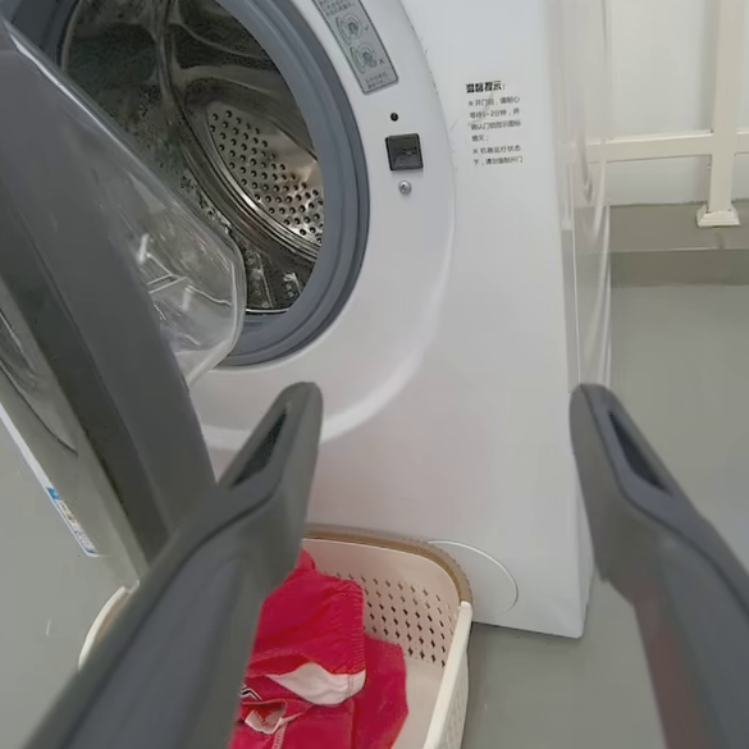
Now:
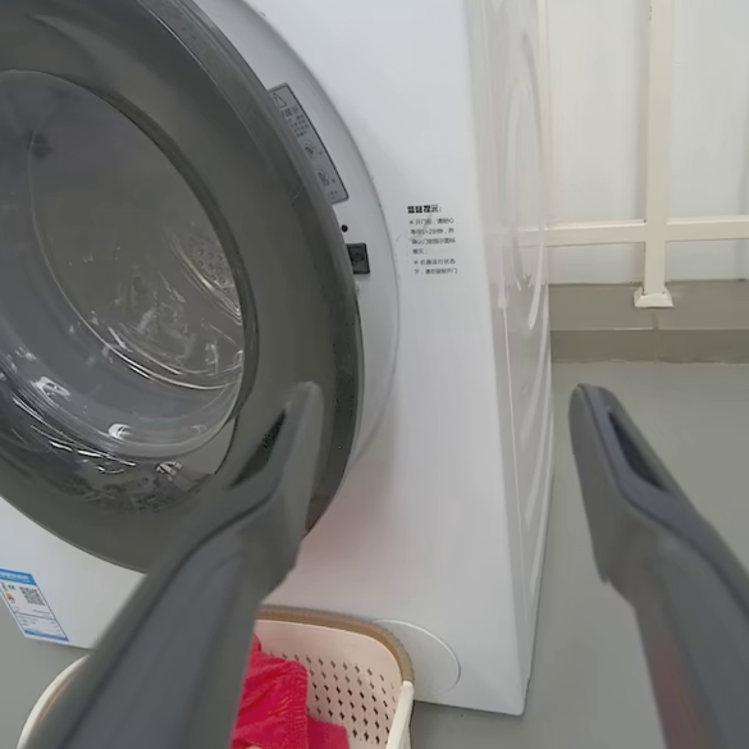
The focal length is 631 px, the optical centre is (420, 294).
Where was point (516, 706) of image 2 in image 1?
[575, 628]
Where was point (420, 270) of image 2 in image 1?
[480, 160]
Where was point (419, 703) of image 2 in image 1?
[476, 624]
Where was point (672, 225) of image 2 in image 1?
[742, 135]
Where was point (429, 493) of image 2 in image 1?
[488, 410]
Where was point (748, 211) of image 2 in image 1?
out of view
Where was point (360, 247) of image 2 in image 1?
[411, 139]
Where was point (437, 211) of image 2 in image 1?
[500, 89]
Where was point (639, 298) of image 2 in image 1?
[703, 217]
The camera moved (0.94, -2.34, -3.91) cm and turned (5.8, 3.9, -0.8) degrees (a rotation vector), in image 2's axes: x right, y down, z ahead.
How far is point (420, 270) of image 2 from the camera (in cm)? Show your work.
Match in image 1: (480, 160)
Lens distortion: small
Without the rotation = (480, 160) rotated by (-5.8, -3.9, 0.8) degrees = (438, 227)
Disparity in y = 227 - 270 = -43 px
Pixels from centre = 227 - 294 = -67 px
Depth = (focal length · move down - pixels from centre · move ahead) / disparity = (631 · (-2.34) - (-67) · (-3.91)) / (-43) = (-1476.54 - 261.97) / (-43) = -1738.51 / (-43) = 40.4 cm
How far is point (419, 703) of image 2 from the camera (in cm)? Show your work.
Match in image 1: (476, 624)
Lens distortion: small
Without the rotation = (476, 624) rotated by (-5.8, -3.9, 0.8) degrees = (430, 709)
Disparity in x = 430 - 419 = 11 px
Pixels from centre = 430 - 420 = 10 px
Depth = (focal length · move right - pixels from centre · move ahead) / disparity = (631 · 0.94 - 10 · (-3.91)) / 11 = (593.14 - (-39.1)) / 11 = 632.24 / 11 = 57.5 cm
